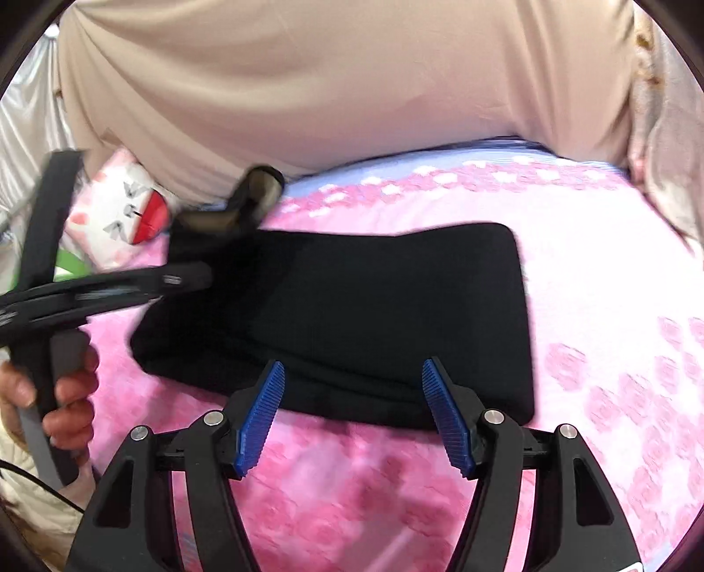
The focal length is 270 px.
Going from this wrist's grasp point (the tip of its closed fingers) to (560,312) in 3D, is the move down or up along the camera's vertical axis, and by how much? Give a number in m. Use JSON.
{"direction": "up", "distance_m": 0.023}

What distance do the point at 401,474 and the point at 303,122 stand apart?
0.53 m

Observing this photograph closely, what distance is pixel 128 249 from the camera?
24.27 inches

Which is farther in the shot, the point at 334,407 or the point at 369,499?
the point at 334,407

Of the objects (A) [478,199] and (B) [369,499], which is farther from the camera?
(A) [478,199]

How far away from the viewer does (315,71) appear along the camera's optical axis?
1.100 feet

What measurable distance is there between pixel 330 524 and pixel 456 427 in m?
0.10

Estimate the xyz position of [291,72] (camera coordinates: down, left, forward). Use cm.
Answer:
(-38.2, 10.3, 33.8)

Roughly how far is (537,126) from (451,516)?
1.930ft

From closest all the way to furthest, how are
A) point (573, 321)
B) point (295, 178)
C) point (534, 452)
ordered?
point (534, 452)
point (573, 321)
point (295, 178)

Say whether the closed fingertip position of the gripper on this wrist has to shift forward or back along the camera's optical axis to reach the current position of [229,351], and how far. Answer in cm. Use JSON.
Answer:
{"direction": "forward", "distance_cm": 8.0}

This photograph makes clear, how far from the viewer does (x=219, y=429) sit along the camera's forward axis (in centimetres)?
6.7

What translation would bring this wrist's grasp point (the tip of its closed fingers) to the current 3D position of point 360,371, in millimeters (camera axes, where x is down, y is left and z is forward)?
(11, -4, 37)

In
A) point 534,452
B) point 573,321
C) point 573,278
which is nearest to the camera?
point 534,452

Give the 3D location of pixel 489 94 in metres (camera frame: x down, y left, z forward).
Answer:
(-0.352, -0.241, 0.331)

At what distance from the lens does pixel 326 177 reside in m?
0.55

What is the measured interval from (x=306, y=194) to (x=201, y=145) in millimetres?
325

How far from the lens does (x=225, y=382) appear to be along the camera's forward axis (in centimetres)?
19.5

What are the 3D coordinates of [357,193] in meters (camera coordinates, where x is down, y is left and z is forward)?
(-0.177, -0.009, 0.446)

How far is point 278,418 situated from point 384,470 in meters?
0.09

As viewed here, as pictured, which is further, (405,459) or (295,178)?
(295,178)

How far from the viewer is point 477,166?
15.65 inches

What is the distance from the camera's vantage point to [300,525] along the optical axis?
0.371 feet

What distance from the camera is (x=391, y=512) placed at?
11.1 cm

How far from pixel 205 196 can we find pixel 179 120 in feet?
0.87

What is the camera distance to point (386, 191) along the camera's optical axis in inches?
16.51

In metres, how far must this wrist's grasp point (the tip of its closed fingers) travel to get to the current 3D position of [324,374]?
0.05
